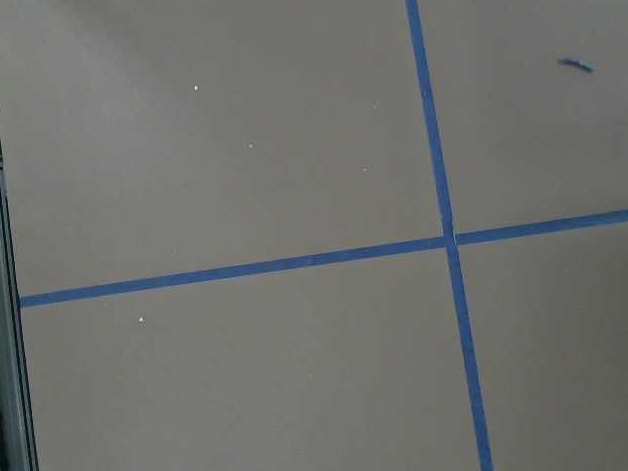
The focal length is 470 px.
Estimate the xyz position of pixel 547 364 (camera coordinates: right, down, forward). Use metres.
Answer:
(0.197, 0.109, 0.393)

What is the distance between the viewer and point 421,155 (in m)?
0.411

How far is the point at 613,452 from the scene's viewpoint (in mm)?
384

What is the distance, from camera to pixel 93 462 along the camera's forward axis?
42.9 cm

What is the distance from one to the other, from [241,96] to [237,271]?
0.160 m

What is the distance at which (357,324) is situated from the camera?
41.0 centimetres

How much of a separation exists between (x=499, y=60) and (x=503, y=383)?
0.279 metres

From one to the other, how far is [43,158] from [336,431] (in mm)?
373

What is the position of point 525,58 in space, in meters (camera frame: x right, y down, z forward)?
(0.183, -0.154, 0.405)

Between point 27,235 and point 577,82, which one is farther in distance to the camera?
point 27,235

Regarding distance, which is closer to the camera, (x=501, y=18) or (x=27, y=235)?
(x=501, y=18)

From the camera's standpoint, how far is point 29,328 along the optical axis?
1.445ft

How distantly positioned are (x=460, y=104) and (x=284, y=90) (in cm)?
15.7

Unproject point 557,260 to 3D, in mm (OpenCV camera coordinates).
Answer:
(207, 21, 396)

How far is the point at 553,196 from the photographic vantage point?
398 millimetres

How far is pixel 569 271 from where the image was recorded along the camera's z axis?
1.293ft

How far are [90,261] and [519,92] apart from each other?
0.416 metres

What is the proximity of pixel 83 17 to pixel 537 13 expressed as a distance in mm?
418

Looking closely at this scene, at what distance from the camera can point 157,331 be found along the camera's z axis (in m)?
0.428

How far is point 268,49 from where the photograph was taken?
16.89 inches
